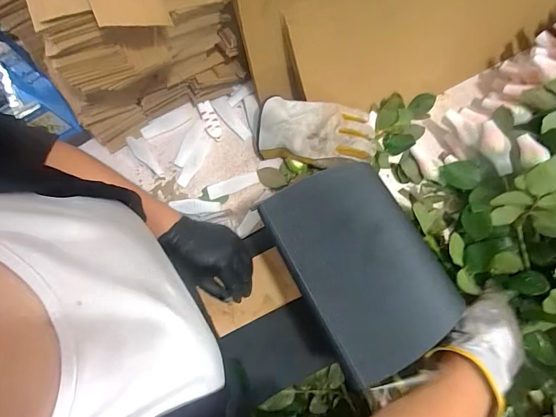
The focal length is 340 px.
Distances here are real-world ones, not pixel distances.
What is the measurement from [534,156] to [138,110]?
23.78 inches

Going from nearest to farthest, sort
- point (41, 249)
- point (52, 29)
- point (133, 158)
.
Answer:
point (41, 249), point (52, 29), point (133, 158)

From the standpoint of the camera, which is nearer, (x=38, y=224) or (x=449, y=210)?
(x=38, y=224)

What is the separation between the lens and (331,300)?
35.4 centimetres

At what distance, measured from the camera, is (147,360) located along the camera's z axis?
0.234 m

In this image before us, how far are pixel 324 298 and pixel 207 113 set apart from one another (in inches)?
15.84

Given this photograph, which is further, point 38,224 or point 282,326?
point 282,326

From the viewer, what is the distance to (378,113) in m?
0.601

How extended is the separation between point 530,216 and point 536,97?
0.183 meters

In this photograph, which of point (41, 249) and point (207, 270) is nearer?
point (41, 249)

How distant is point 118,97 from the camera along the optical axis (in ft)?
1.682

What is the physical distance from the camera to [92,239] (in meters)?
0.255

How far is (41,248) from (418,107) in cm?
62.0

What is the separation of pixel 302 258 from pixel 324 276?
0.030m

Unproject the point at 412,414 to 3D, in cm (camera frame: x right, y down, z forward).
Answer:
(12.6, 19.3, 32.1)

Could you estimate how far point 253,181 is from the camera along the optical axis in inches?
23.21

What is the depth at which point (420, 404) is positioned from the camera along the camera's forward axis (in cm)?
32.9

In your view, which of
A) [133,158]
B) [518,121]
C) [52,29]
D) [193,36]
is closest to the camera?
[52,29]

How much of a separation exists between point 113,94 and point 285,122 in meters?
0.260

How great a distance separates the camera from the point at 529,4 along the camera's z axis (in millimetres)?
616

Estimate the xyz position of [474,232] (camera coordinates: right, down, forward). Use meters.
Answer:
(0.302, 0.037, 0.527)

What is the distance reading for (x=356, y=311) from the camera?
1.143 ft

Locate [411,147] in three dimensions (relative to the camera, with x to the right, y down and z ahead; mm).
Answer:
(229, -106, 589)
